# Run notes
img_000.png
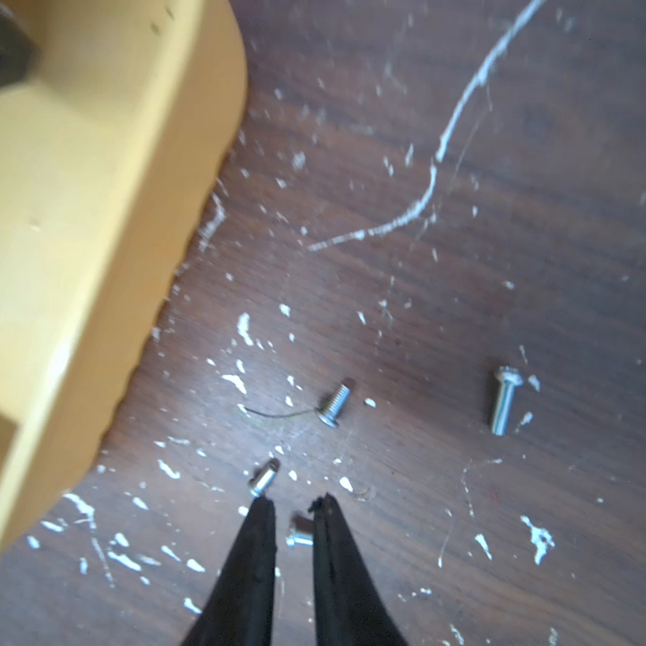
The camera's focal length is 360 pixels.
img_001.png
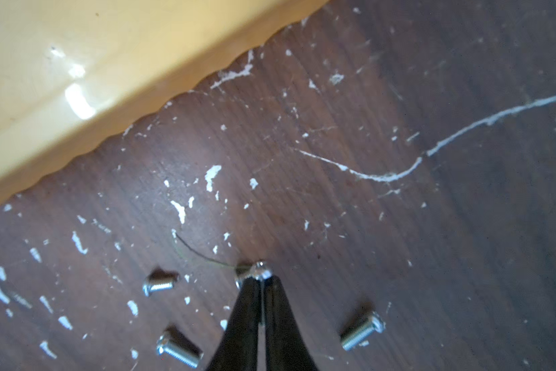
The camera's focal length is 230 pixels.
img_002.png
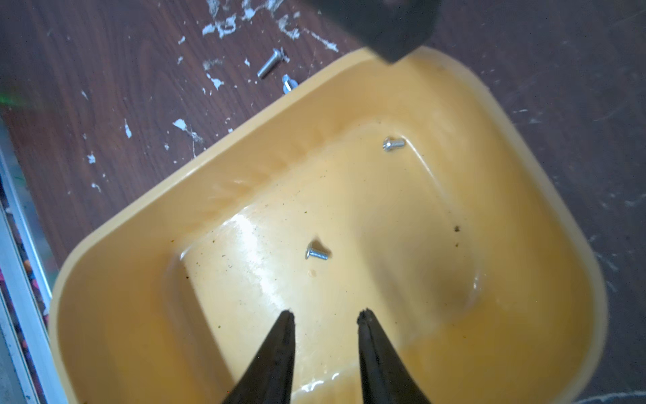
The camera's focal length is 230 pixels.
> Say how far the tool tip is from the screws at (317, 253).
7.1cm.
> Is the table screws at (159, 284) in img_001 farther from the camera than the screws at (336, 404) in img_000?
No.
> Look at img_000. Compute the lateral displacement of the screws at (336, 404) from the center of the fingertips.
1.9cm to the right.
